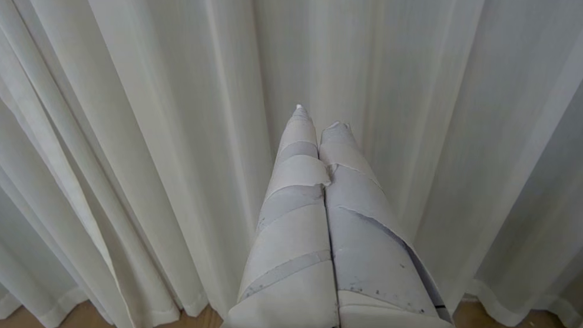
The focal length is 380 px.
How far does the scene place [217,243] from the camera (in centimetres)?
95.0

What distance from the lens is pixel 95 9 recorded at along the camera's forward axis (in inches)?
23.05

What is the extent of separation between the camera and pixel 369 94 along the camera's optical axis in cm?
64.7

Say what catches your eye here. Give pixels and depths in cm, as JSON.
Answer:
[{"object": "curtains", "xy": [142, 97], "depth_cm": 68.7}]

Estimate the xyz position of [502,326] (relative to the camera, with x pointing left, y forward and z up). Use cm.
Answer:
(-64.9, 118.1, -50.2)

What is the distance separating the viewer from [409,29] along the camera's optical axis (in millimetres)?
583

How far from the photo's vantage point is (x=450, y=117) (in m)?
0.660

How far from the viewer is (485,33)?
0.598 metres

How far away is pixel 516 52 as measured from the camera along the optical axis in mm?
619

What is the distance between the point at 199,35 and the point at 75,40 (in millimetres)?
201

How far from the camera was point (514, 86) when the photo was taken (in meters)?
0.660

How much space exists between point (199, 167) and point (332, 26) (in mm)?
386

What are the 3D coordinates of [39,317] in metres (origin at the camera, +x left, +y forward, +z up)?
(0.793, 1.181, -0.484)

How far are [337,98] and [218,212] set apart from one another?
0.403 metres

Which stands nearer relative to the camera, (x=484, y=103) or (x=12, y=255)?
(x=484, y=103)

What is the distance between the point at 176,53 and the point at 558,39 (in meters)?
0.593

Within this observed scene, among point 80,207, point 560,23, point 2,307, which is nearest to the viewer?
point 560,23
